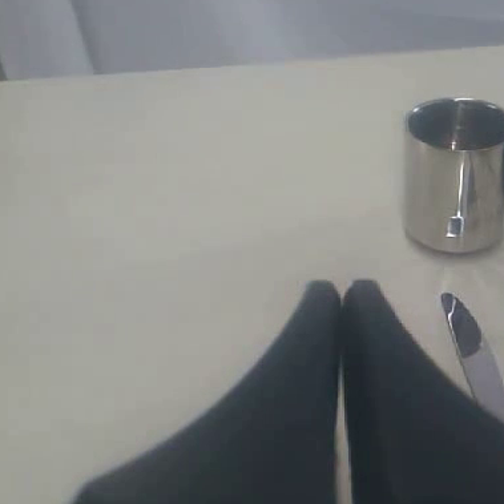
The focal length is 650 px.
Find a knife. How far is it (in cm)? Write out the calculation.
Location: (476, 354)
Edges: (460, 365), (491, 354)
Span in the image = √((491 − 460)² + (365 − 354)²) = 33 px
Physical span ≈ 1.8 cm
Distance from the camera = focal length × physical span ÷ span in the image = 650 × 1.8 ÷ 33 = 35.5 cm
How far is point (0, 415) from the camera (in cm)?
33.2
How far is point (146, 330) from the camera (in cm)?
37.6
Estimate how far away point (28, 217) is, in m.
0.479
